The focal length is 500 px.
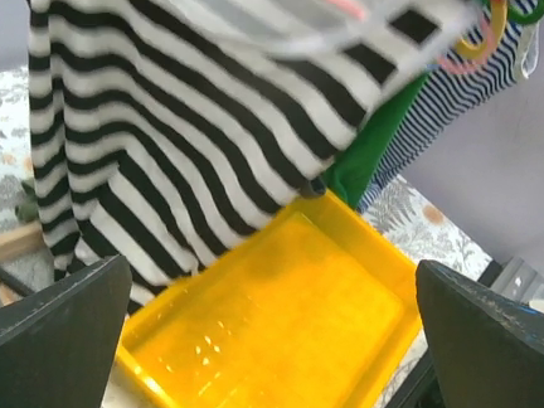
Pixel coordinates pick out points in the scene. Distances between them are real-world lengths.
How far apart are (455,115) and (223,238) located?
39.6cm

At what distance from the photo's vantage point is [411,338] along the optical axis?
60.4 cm

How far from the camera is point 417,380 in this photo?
641mm

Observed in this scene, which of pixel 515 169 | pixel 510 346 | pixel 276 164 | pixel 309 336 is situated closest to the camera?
pixel 510 346

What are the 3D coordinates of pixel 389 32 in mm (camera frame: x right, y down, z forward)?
(76, -111, 319)

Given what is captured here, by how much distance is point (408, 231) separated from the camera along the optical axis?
2.671ft

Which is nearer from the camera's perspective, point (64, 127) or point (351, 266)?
point (64, 127)

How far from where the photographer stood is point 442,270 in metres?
0.129

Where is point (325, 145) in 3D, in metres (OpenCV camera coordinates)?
(0.042, -0.046, 0.388)

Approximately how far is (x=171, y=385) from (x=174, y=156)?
0.248m

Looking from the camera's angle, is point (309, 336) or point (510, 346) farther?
point (309, 336)

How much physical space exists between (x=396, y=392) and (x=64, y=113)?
1.651 feet

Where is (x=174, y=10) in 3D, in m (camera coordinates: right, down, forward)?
(-0.071, -0.141, 0.360)

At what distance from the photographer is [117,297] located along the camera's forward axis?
13.8 centimetres

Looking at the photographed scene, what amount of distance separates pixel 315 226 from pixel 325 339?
176mm

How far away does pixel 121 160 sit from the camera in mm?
507

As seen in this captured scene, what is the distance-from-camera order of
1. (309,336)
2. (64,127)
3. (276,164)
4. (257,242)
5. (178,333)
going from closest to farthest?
1. (276,164)
2. (64,127)
3. (178,333)
4. (309,336)
5. (257,242)

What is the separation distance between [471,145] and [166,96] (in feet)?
1.892

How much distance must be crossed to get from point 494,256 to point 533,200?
13.2cm

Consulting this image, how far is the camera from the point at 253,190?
437 mm

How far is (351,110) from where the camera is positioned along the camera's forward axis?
36.4 centimetres

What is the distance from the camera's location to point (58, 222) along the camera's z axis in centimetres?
53.1
